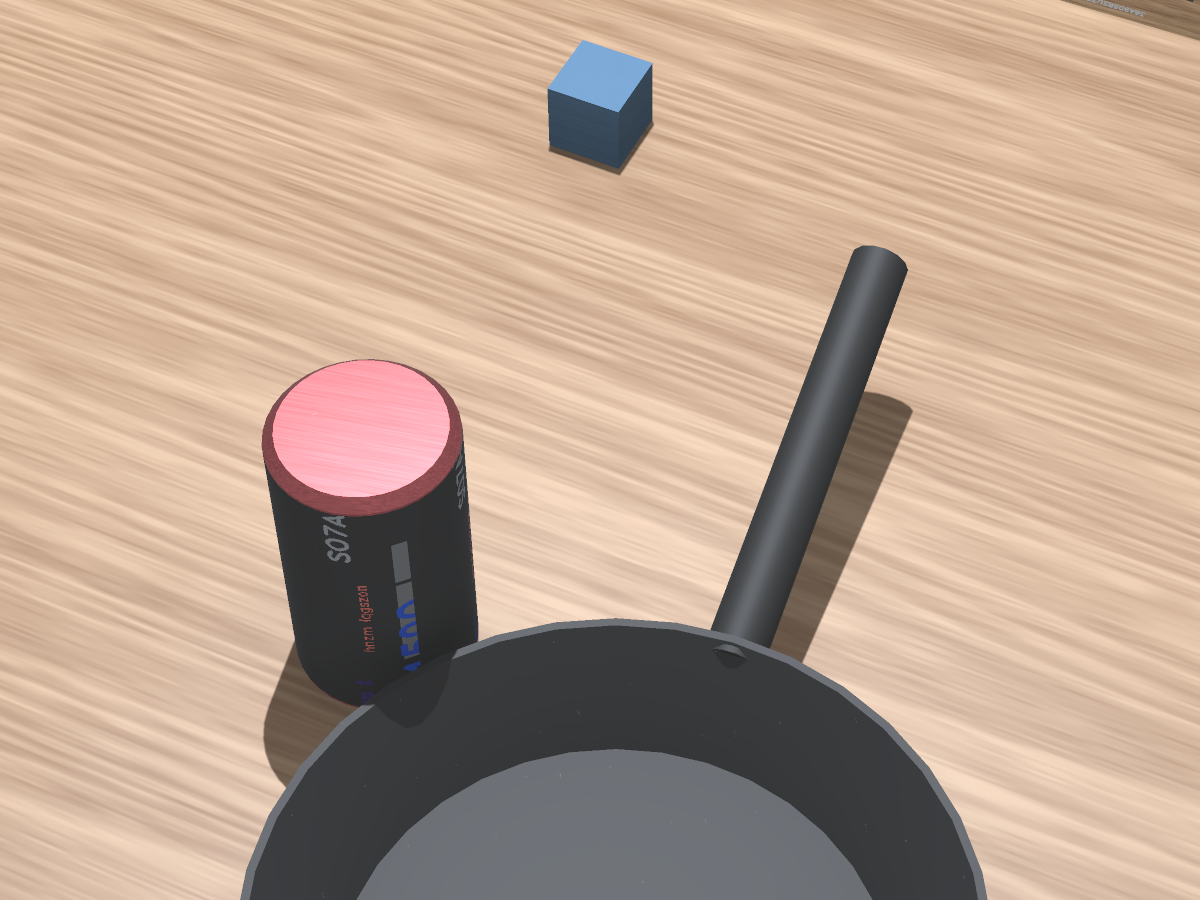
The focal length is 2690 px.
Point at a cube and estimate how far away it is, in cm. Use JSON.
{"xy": [600, 103], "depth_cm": 110.2}
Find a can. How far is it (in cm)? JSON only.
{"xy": [371, 523], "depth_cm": 86.6}
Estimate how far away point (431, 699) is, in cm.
91.5
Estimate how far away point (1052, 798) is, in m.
0.93
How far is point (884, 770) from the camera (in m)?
0.90
